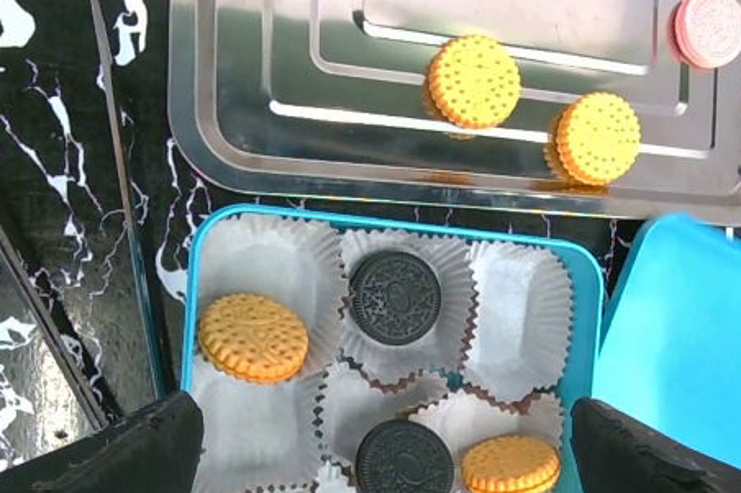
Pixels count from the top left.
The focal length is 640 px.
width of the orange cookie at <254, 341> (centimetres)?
Just about 4.7 centimetres.
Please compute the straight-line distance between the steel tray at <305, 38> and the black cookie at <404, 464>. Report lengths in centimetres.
That's roughly 20.9 centimetres.
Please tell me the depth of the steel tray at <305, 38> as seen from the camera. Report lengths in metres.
About 0.308 metres.
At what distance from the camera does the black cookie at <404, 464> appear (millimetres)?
Approximately 294 millimetres.
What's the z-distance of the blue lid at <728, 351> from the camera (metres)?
The depth is 0.388 metres.
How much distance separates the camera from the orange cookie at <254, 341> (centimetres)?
About 27.6 centimetres from the camera.
